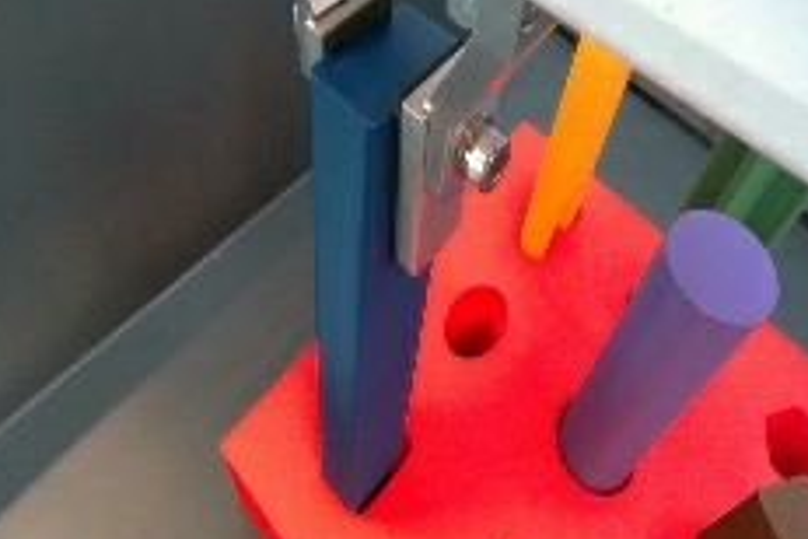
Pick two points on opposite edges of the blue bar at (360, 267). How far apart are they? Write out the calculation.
True size ≈ 14.0 cm
Opposite edges: (337, 490), (387, 23)
Size in pixels = sqrt((387 - 337)^2 + (490 - 23)^2) = 470 px
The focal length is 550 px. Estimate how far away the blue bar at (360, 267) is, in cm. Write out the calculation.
Depth = focal length * true size / size in pixels = 550 * 14.0 / 470 = 16.4 cm
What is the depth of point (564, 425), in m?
0.24
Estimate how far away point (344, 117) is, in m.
0.12
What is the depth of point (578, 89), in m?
0.22
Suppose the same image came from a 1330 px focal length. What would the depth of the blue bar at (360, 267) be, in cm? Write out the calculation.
Depth = focal length * true size / size in pixels = 1330 * 14.0 / 470 = 39.6 cm
